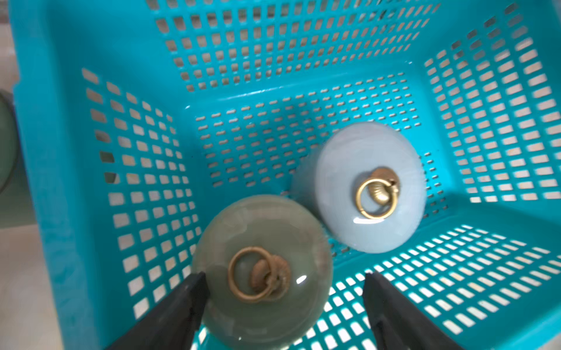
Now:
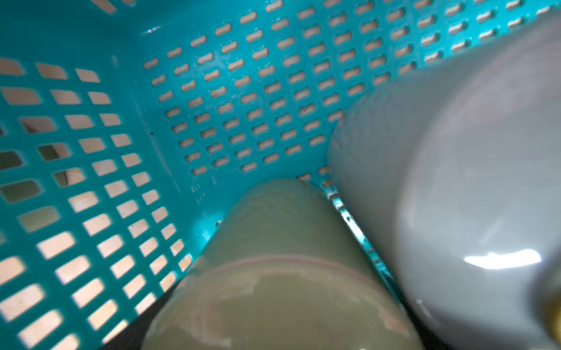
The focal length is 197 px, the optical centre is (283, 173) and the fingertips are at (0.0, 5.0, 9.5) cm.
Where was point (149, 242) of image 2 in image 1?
[176, 221]
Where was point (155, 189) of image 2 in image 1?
[190, 188]
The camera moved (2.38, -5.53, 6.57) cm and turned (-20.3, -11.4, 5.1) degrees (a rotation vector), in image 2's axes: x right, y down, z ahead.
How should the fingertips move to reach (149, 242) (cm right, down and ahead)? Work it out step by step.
Same point in image 1: (176, 221)
Lens distortion: small
Without the rotation = (176, 221) rotated by (20.3, 11.4, -5.1) degrees = (226, 156)
Shift in y = 156 - 242 = -86 px
Pixels from centre = 156 - 173 = -17 px
Depth = (focal length * move down - pixels from centre * move ahead) / shift = (197 * (-5.53) - (-17) * 6.57) / (-86) = (-1089.41 - (-111.69)) / (-86) = -977.72 / (-86) = 11.4 cm
Right of the camera ≈ -7.7 cm
Down from the camera ≈ 3.8 cm
Offset = (right, down, depth) - fingertips = (-7.7, 3.8, 11.4) - (0.0, 5.0, 9.5) = (-7.7, -1.2, 1.9) cm
Between the fingers? no
